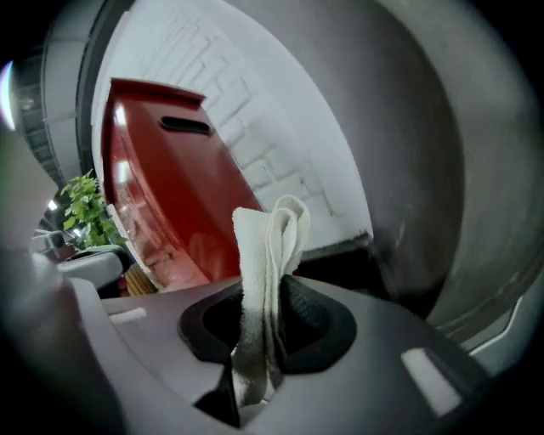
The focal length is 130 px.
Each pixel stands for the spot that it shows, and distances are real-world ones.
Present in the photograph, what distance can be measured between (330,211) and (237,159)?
0.253 m

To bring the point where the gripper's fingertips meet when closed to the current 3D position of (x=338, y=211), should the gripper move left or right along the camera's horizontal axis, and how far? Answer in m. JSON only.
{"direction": "right", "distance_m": 0.155}

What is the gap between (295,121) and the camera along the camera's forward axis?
0.736ft

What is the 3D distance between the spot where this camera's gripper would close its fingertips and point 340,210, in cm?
22.7

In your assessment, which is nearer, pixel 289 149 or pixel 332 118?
pixel 332 118

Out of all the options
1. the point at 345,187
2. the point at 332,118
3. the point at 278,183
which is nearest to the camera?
the point at 332,118

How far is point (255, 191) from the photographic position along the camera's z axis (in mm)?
321

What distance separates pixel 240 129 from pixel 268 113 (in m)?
0.075

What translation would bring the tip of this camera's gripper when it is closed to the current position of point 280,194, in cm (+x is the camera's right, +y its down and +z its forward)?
(3.0, -9.5, 19.4)

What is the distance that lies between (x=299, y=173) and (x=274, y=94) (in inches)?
7.05

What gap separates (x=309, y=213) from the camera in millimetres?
291

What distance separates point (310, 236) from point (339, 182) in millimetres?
146

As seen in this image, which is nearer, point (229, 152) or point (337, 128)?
point (337, 128)

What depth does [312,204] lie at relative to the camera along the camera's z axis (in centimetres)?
28.1

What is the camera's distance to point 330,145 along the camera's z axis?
21.9cm

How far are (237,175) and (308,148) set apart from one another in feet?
0.566

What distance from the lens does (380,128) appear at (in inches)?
4.95

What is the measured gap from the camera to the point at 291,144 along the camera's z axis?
0.247 m

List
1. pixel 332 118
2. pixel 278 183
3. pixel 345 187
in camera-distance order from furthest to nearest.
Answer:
pixel 278 183 → pixel 345 187 → pixel 332 118

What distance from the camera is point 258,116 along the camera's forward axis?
24.5 cm

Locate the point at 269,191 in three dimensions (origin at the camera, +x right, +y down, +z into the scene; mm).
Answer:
(-5, -49, 308)

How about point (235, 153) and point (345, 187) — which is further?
point (235, 153)

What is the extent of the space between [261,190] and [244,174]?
0.060m

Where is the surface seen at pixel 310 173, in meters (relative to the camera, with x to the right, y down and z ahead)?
(0.083, -0.080, 0.257)

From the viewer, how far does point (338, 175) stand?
0.772 ft

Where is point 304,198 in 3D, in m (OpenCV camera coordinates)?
(0.075, -0.030, 0.282)
